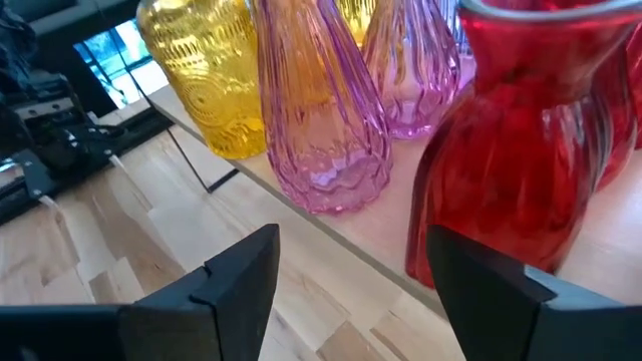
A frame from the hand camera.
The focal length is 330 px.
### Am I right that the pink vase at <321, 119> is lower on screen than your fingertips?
No.

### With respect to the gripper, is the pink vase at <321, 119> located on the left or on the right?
left

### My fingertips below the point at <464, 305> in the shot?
No.

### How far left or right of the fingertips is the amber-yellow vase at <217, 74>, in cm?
Approximately 7.8 cm left.

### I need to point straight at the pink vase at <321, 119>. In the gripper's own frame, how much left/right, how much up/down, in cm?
Shift 1.3 cm left and 3.0 cm up.

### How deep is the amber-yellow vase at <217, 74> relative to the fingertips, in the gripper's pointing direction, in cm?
The amber-yellow vase at <217, 74>: 11.1 cm.

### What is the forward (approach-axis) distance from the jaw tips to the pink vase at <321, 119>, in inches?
Still 2.0 in.

